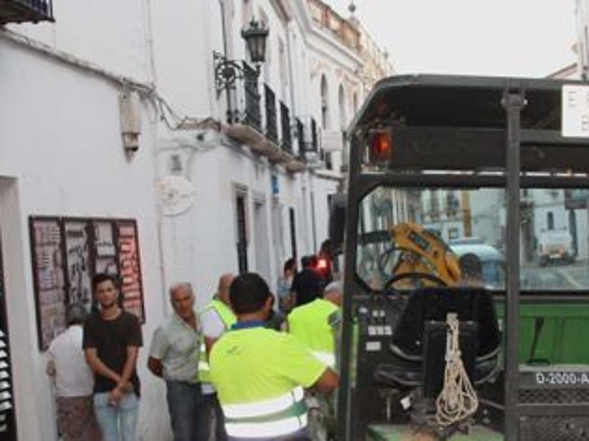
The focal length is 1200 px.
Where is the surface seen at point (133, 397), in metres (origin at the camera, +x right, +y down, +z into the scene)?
(-1.22, 1.34, 9.14)

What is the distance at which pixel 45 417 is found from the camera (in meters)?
9.63

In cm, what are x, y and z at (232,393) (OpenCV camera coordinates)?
(-28, 78, 542)

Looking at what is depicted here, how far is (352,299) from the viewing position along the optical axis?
19.3 feet

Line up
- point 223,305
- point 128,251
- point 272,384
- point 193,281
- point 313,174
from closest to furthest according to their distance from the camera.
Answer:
point 272,384 → point 223,305 → point 128,251 → point 193,281 → point 313,174

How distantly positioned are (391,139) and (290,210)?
19.9 m

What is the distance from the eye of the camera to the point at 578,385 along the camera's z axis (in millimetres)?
4732

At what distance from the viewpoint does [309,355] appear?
544cm

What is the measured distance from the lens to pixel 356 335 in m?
5.89

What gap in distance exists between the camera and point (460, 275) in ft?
19.4

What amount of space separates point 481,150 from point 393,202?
51cm

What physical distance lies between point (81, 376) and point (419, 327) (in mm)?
4341

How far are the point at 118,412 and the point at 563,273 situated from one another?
4.38 meters

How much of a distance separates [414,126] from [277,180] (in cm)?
1696

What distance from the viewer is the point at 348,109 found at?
126ft

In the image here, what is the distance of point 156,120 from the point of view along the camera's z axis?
13238 millimetres

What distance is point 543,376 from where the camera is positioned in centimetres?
477

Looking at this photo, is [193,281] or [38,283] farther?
[193,281]

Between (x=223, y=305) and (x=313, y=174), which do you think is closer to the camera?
(x=223, y=305)

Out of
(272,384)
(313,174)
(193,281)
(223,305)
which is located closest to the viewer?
(272,384)

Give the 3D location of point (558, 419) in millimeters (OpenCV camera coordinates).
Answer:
(1034, 779, 4591)

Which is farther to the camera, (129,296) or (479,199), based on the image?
(129,296)

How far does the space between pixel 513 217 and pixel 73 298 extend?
6672mm
